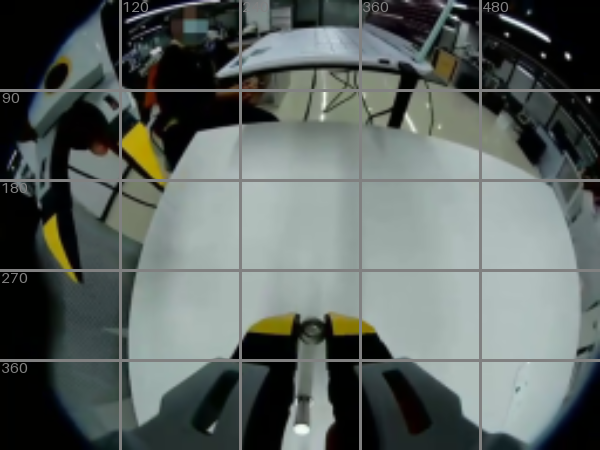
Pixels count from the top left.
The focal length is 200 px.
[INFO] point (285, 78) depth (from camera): 173.8 cm.
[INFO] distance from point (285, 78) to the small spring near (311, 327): 239.7 cm.
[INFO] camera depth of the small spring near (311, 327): 11.3 cm.
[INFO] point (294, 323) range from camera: 9.7 cm.
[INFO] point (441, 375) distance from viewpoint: 13.4 cm.
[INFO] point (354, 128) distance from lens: 30.4 cm.
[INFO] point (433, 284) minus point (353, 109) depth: -152.3 cm.
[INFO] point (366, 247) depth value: 20.7 cm.
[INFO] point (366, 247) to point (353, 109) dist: 198.3 cm.
